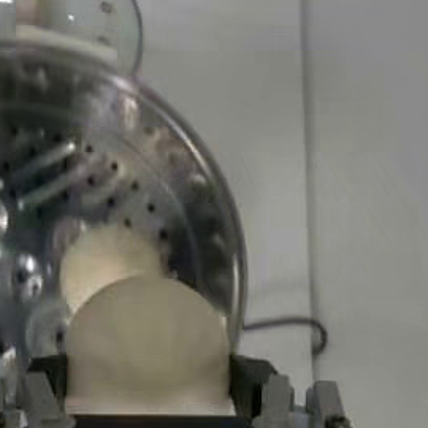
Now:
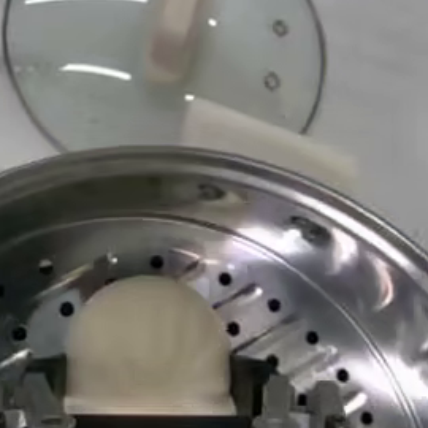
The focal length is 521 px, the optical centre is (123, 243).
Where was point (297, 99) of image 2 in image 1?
[124, 54]
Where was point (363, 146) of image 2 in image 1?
[175, 84]
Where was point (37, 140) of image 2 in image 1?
out of view
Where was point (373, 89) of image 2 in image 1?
[178, 45]
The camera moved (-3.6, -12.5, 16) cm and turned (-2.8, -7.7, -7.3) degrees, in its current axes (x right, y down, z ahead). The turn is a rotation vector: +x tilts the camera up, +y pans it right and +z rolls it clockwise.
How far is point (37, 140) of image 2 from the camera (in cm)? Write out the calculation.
Match in image 1: out of view, so can't triangulate
Estimated depth ≈ 41.6 cm
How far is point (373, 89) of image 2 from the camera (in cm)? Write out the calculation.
Match in image 1: (178, 45)
Lens distortion: small
Without the rotation = (178, 45) rotated by (2.8, 7.7, 7.3) degrees = (280, 23)
Parallax in x = 280 - 373 = -93 px
Pixels from centre = 280 - 123 = 157 px
Depth = (focal length × move right - pixels from centre × move ahead) / parallax = (521 × (-3.6) - 157 × 16) / (-93) = (-1875.6 - 2512) / (-93) = -4387.6 / (-93) = 47.2 cm
